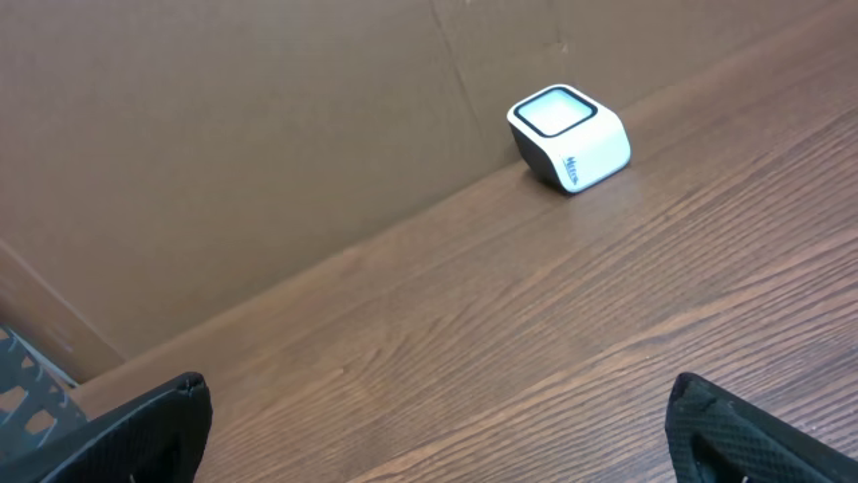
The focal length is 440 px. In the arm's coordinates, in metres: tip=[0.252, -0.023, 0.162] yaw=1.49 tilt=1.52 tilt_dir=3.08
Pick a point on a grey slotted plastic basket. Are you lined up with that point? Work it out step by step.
Grey slotted plastic basket: pixel (36, 401)
Going straight down, the gripper lands: below the image
Offset right in the image ≈ -0.299 m
Offset up in the image ≈ 0.130 m
Image right, in the arm's axes = (cos(yaw), sin(yaw)) = (cos(1.49), sin(1.49)) = (0.081, 0.997)
Image up, in the arm's axes = (-sin(yaw), cos(yaw)) = (-0.997, 0.081)
Move = offset right × image right + offset up × image up = -0.299 × (0.081, 0.997) + 0.130 × (-0.997, 0.081) = (-0.154, -0.288) m
Goal = tip + move = (0.252, -0.023) + (-0.154, -0.288) = (0.098, -0.311) m
Length of the move = √((-0.154)² + (-0.288)²) = 0.327 m
Lined up (within 0.02 m)? 0.327 ≥ 0.02, so no
